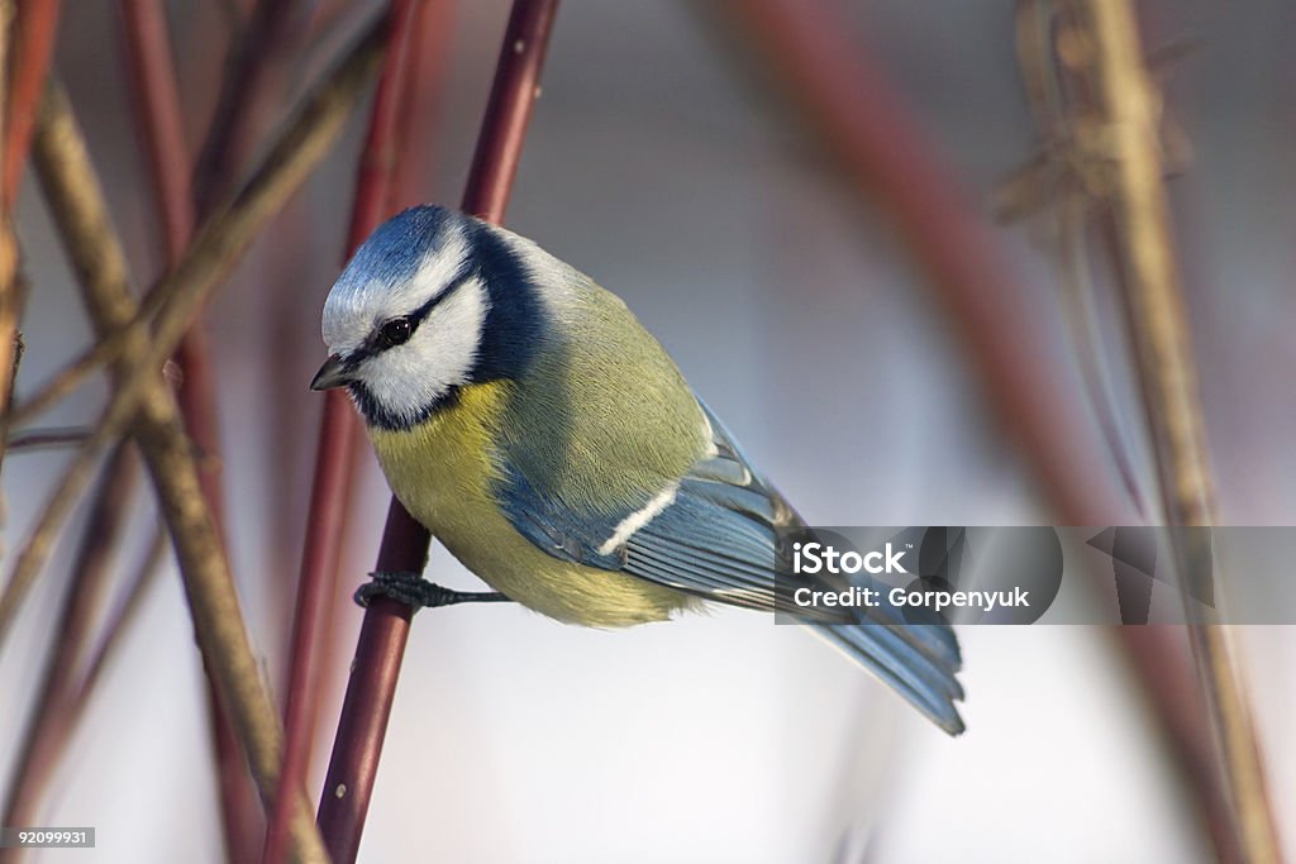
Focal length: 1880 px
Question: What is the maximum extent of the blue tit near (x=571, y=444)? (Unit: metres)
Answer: I'd say 0.105m.

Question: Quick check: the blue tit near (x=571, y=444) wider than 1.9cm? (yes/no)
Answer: yes

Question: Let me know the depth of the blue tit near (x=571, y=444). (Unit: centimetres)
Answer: Looks like 25.7cm.

